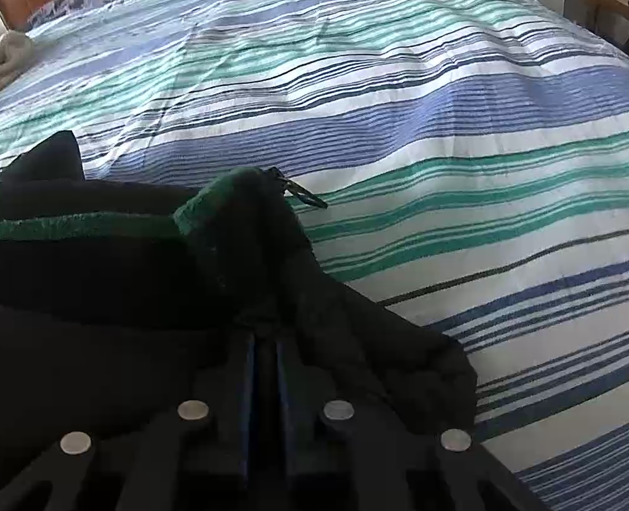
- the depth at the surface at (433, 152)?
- Close to 0.175 meters.
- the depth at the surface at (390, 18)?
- Close to 0.303 meters.
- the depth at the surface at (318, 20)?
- Close to 0.340 meters.
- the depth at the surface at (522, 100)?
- Close to 0.187 meters.
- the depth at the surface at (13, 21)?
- Close to 0.969 meters.
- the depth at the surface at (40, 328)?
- Close to 0.095 meters.
